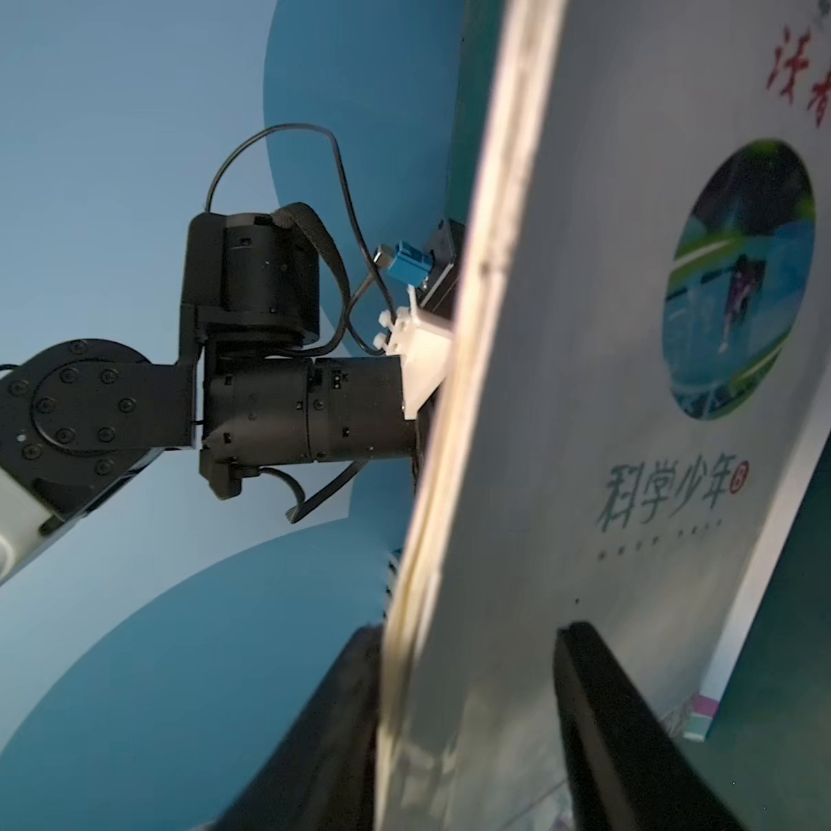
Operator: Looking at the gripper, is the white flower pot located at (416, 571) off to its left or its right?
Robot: Not found.
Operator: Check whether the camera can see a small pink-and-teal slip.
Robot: Yep.
